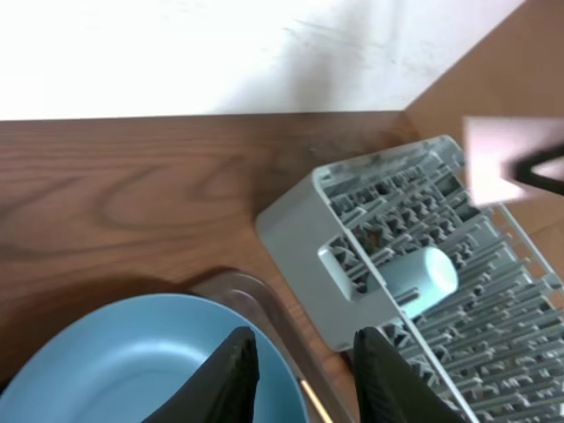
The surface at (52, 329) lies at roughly 277 mm from the camera.
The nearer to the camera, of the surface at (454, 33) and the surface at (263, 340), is the surface at (263, 340).
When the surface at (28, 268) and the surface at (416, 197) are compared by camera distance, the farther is the surface at (416, 197).
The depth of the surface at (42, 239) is 307 mm.
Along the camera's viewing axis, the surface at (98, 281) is 312 mm out.
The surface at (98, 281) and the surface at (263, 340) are 140 mm apart.
